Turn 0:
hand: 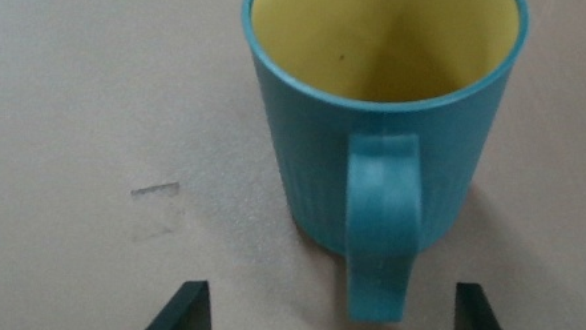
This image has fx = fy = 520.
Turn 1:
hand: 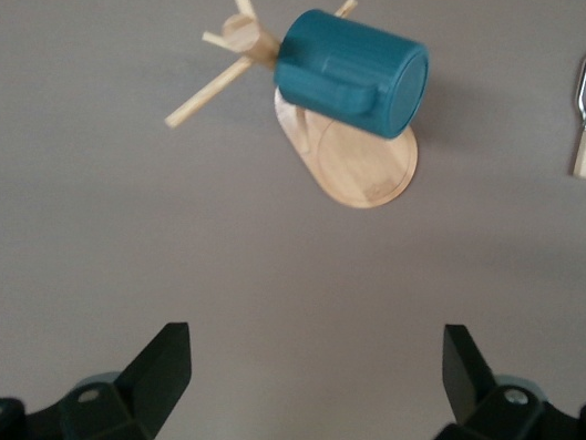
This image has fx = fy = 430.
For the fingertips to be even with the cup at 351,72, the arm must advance 14 centimetres.
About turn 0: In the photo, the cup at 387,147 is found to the right of the gripper.
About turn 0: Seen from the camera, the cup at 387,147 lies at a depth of 13 centimetres.
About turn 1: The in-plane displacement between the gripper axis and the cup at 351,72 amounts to 2 centimetres to the right and 13 centimetres up.
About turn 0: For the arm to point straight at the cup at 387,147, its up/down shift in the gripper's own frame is 6 centimetres up.
